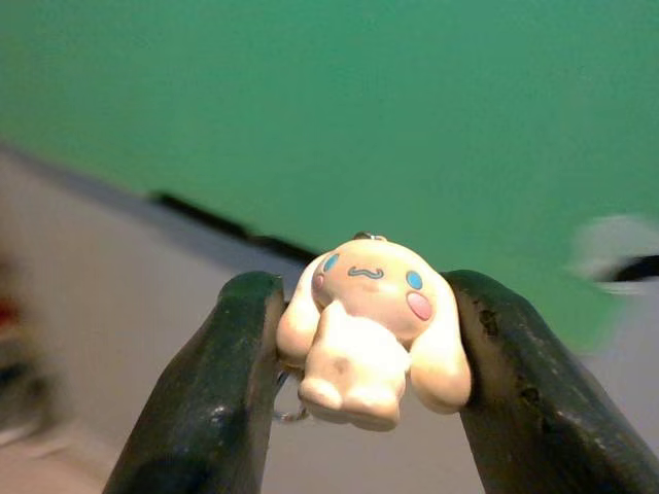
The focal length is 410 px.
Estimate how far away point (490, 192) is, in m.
0.252
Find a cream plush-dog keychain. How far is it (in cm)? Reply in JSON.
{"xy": [369, 318], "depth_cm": 7.8}
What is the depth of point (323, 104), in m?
0.270
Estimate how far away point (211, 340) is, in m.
0.068
